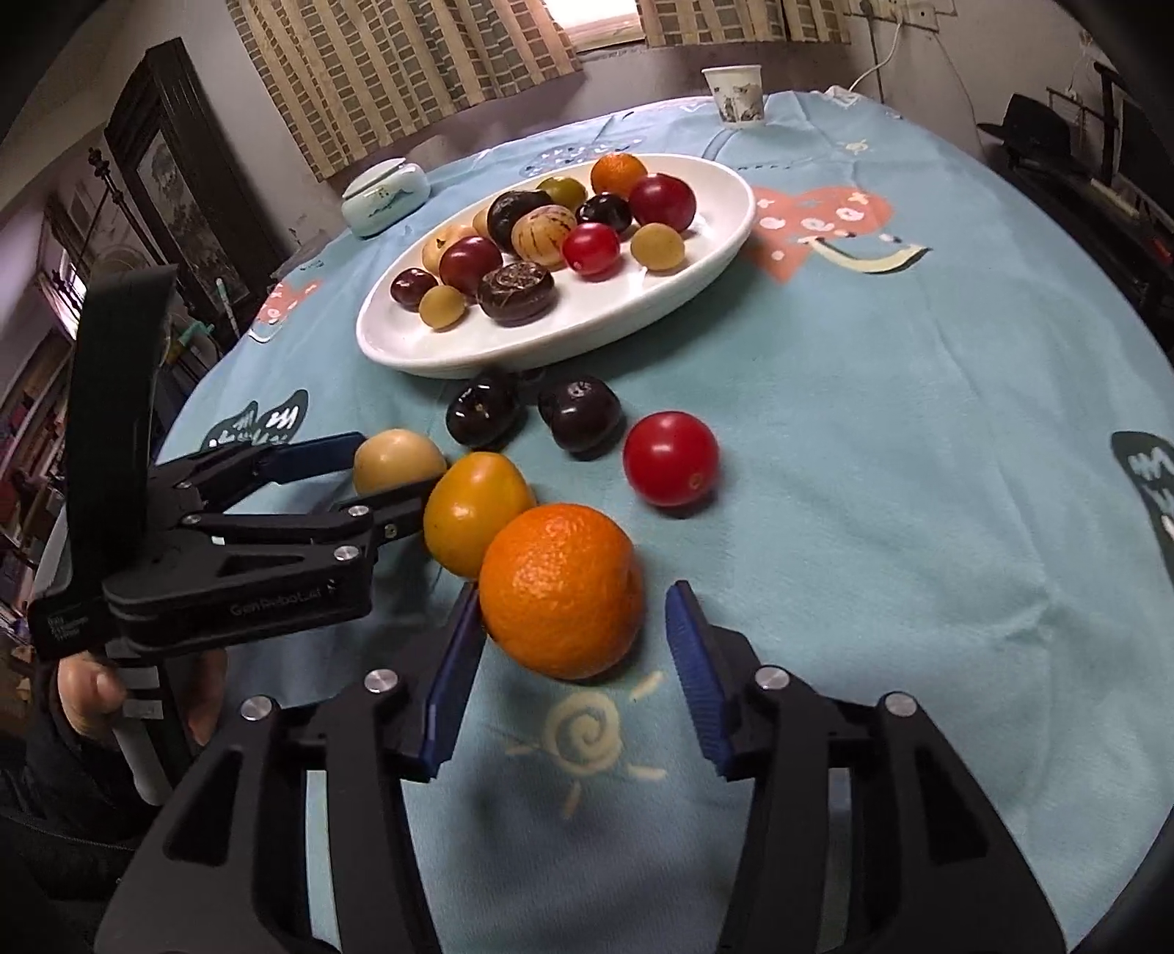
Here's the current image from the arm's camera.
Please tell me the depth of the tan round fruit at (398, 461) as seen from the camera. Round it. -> 16 centimeters
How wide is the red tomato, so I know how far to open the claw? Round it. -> 3 centimeters
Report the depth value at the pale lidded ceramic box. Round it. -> 48 centimeters
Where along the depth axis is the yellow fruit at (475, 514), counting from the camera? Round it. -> 13 centimeters
